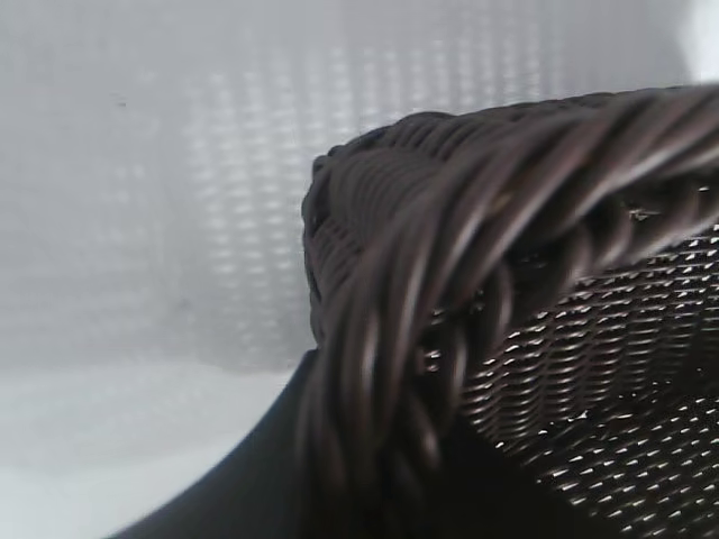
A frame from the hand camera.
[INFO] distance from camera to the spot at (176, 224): 20.8 cm.
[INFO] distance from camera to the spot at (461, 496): 6.9 cm.
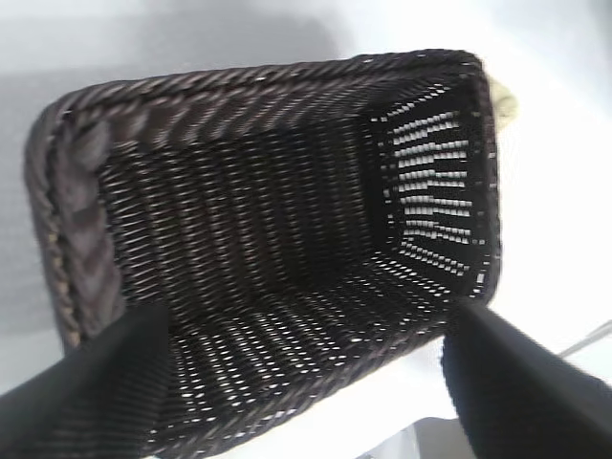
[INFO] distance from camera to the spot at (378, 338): 31.9 cm.
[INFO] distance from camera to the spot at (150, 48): 33.3 cm.
